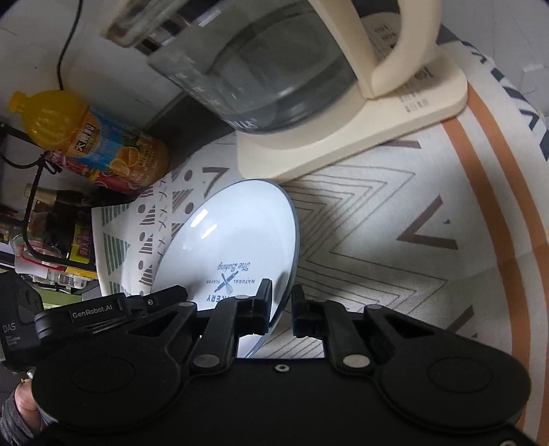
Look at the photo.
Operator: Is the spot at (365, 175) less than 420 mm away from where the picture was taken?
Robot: yes
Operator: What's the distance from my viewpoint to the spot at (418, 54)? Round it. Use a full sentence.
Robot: The distance between the lens and the spot at (418, 54) is 4 in.
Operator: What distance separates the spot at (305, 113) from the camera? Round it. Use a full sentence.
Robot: The distance from the camera to the spot at (305, 113) is 7 in.
